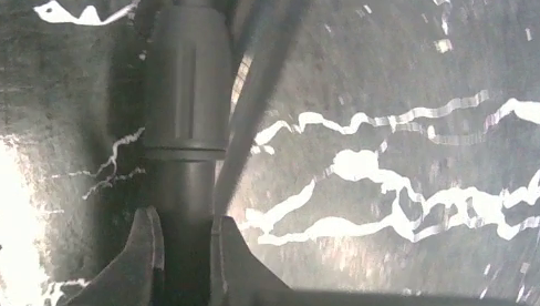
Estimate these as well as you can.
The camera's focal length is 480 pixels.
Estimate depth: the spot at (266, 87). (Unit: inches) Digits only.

6.4

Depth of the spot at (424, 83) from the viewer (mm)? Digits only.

218

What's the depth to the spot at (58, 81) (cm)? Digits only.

16.5

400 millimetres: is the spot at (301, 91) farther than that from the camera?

No.

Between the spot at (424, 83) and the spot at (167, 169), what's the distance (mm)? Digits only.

135

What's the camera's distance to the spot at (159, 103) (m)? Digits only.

0.126

